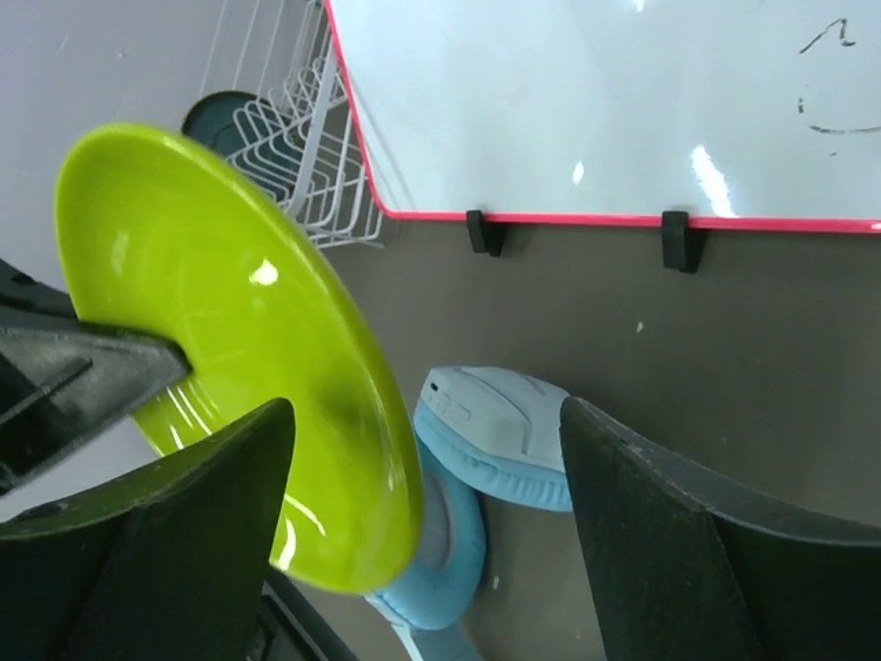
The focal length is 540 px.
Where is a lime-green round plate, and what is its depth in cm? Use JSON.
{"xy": [175, 248], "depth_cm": 16.3}
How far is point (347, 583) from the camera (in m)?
0.158
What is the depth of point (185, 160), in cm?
12.5
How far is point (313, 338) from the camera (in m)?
0.141
